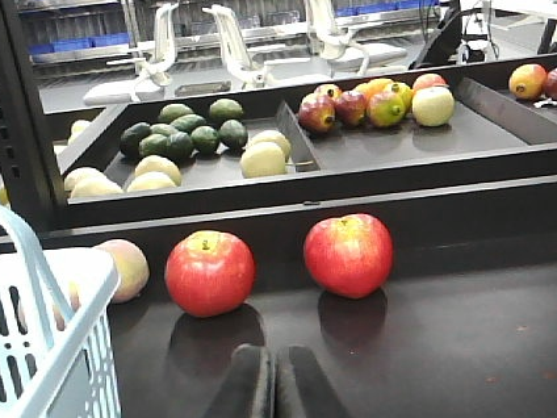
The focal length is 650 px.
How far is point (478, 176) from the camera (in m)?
0.906
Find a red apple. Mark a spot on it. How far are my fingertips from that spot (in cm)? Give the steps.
Where the fingertips would meet: at (270, 396), depth ~ 12.0 cm
Red apple: at (348, 251), depth ~ 68.7 cm
Ahead = object depth - fingertip depth = 68.7 - 12.0 = 56.7 cm
Right of the fingertips ~ 8.3 cm
Down from the fingertips ~ -1.2 cm
Distance = sqrt(ahead**2 + right**2 + down**2) = sqrt(56.7**2 + 8.3**2 + (-1.2)**2) = 57.3 cm
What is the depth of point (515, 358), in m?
0.587
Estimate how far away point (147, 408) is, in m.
0.583
